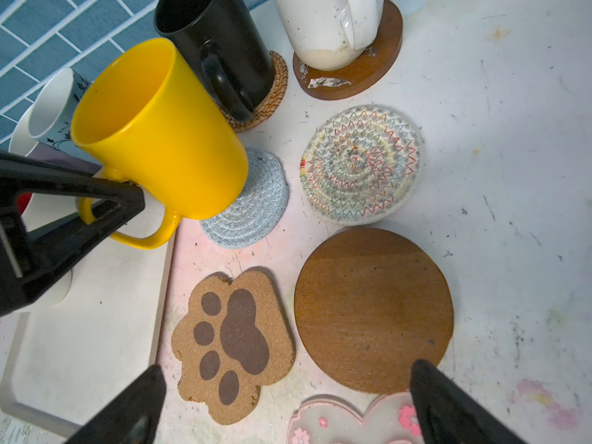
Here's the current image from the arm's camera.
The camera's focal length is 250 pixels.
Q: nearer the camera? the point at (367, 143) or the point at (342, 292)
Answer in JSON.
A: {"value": "point at (342, 292)"}
